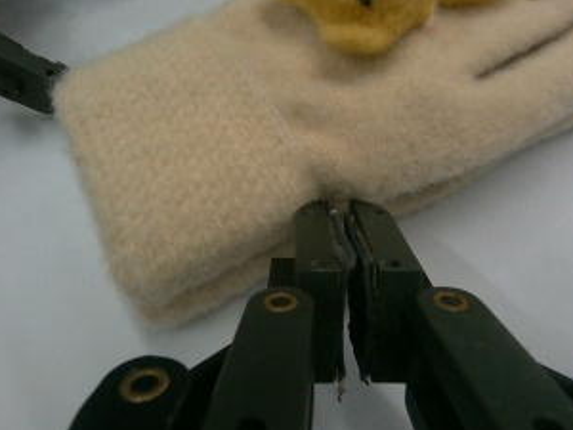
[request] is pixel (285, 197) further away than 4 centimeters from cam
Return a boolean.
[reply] True
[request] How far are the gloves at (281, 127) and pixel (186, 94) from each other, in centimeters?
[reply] roughly 2.5 centimeters
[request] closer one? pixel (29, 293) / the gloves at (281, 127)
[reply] The gloves at (281, 127) is the nearer one.
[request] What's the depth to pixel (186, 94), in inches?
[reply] Depth: 3.9 inches.
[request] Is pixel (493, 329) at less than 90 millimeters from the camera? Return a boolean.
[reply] True
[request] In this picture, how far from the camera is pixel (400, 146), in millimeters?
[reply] About 95 millimeters from the camera.
